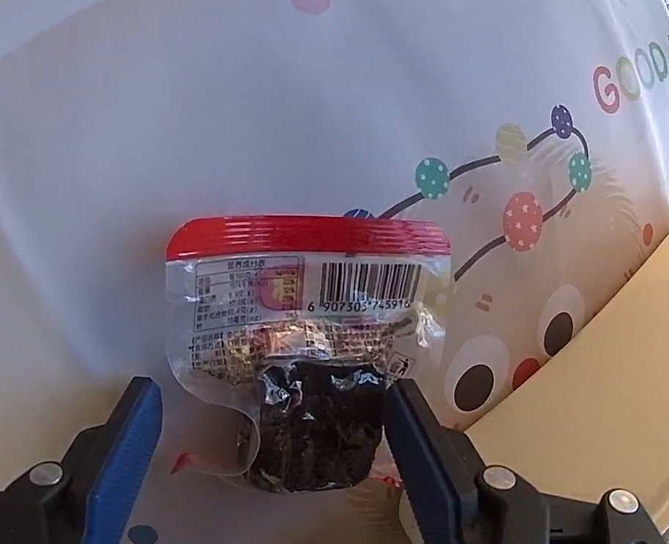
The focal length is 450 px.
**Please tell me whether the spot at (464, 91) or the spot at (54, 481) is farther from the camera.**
The spot at (464, 91), it's more distant.

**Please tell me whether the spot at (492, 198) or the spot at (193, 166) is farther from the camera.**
The spot at (492, 198), it's more distant.

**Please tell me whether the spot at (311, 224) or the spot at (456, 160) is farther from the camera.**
The spot at (456, 160), it's more distant.

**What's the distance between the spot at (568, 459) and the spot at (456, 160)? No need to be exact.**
10 centimeters or so.

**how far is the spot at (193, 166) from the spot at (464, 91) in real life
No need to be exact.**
Looks like 8 centimeters.

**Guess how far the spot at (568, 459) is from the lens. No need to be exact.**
Looks like 12 centimeters.

